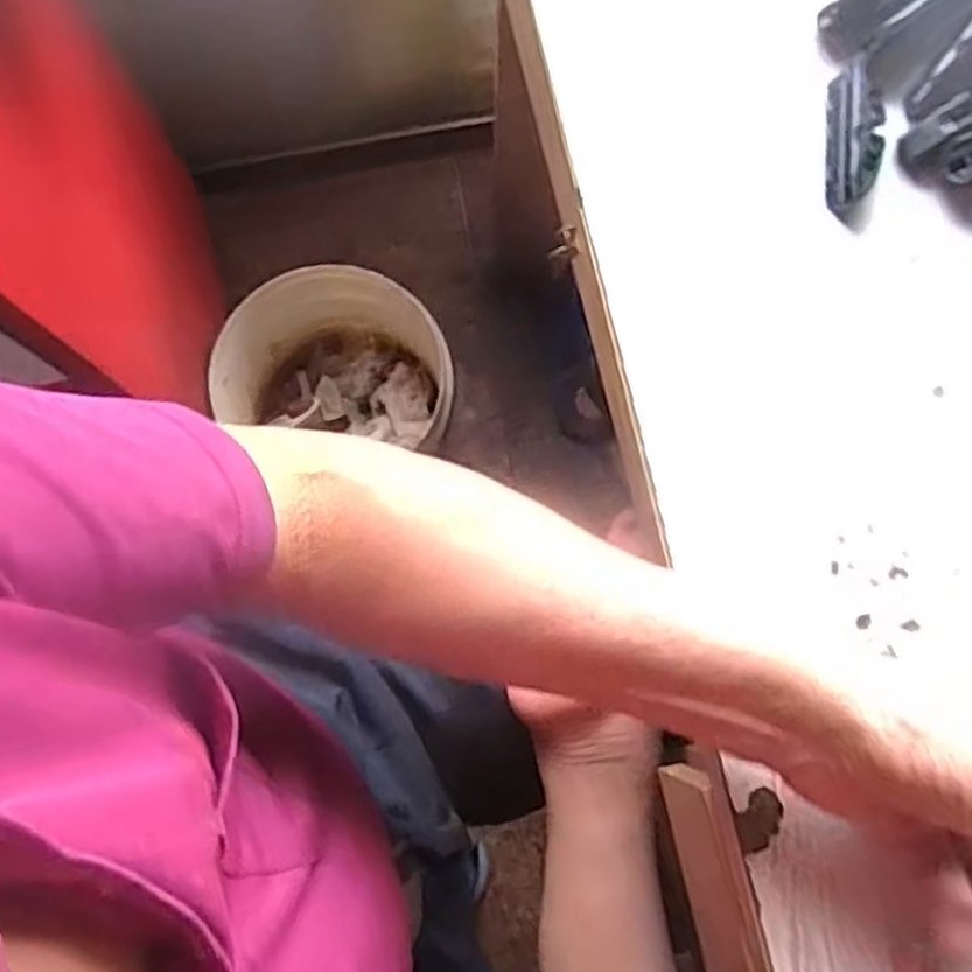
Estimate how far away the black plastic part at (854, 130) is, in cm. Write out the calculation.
Opposite edges: (853, 60), (852, 219)
Actual size ≈ 7.5 cm
Size in the image = √((853 - 852)² + (219 - 60)²) = 159 px
Focal length ≈ 870 px
Depth = focal length × actual size / size in the image = 870 × 7.5 / 159 = 41.0 cm
